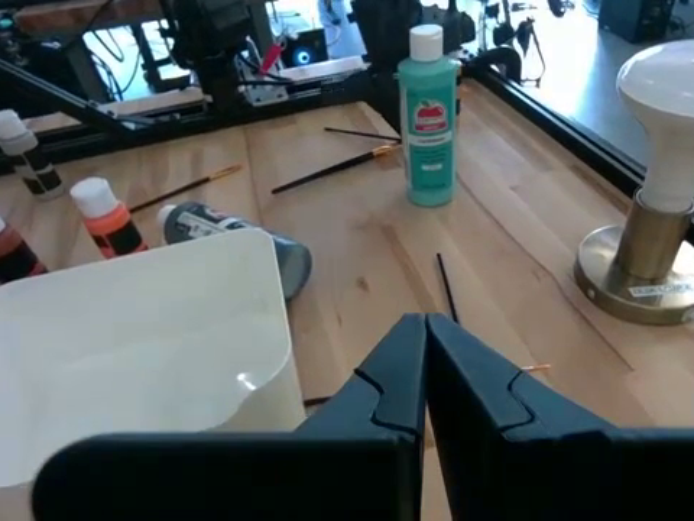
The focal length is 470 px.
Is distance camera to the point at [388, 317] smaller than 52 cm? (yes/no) Yes.
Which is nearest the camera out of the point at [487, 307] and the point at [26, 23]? Pretty sure it's the point at [487, 307].
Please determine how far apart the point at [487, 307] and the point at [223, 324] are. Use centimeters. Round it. I'd say 21 cm.
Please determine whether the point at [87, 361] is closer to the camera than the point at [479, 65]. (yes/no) Yes.
